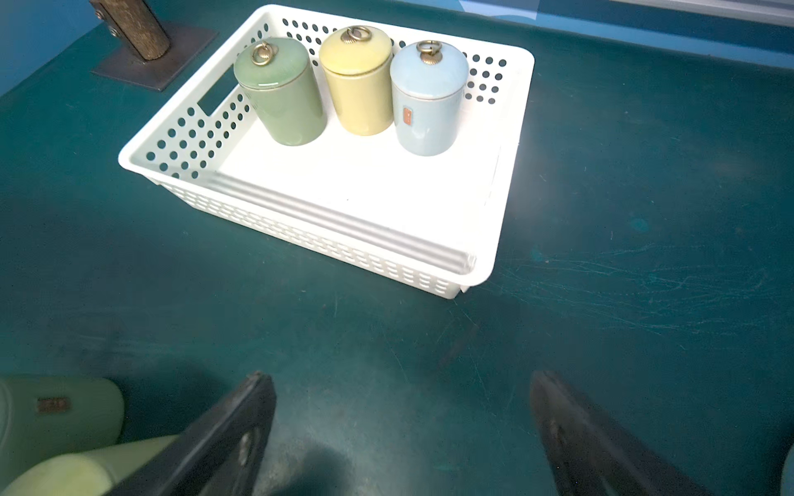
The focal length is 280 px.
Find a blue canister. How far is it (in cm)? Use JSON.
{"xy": [428, 66], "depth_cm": 27.4}
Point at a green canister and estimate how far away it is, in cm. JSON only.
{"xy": [274, 73], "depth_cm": 28.5}
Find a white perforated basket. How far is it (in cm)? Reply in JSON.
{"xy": [403, 214], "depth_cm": 31.6}
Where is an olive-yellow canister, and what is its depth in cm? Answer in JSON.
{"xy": [357, 48], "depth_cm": 29.1}
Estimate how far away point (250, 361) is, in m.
0.254
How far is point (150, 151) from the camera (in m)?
0.269
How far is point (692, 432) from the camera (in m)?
0.224
